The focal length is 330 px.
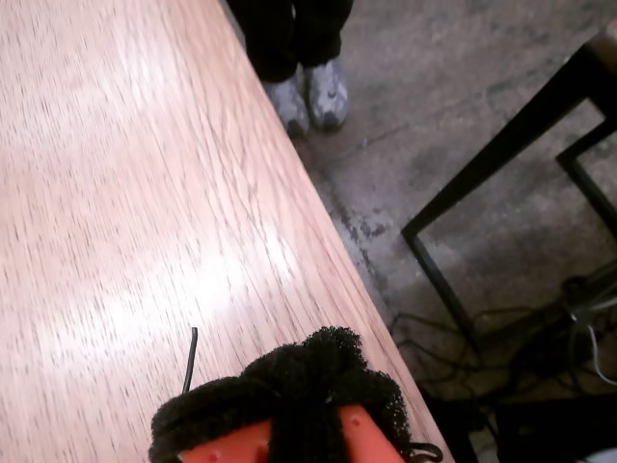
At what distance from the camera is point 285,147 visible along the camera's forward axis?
172 mm

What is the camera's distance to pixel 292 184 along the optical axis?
165mm
